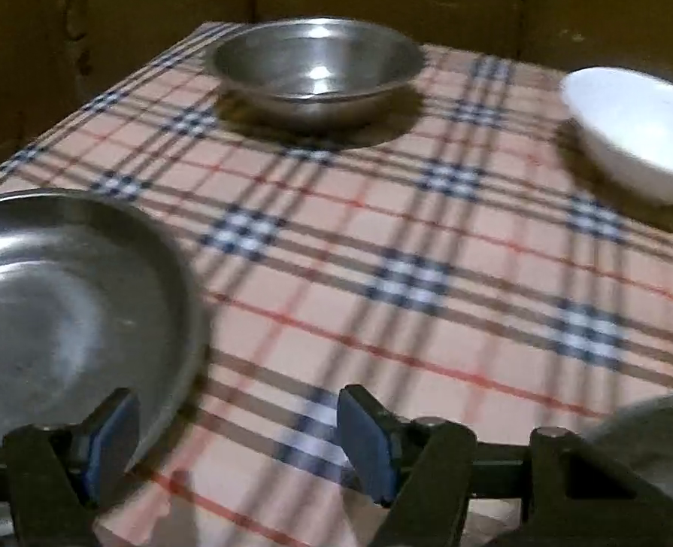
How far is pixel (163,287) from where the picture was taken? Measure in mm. The camera is 266 mm from pixel (163,287).
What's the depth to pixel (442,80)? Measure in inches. Depth: 18.9 in.
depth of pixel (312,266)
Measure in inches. It's 12.0 in away.
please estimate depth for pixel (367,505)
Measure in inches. 8.1 in or so.
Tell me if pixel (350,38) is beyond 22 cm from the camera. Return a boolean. true
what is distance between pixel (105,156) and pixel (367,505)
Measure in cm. Best guess: 30.3 cm.
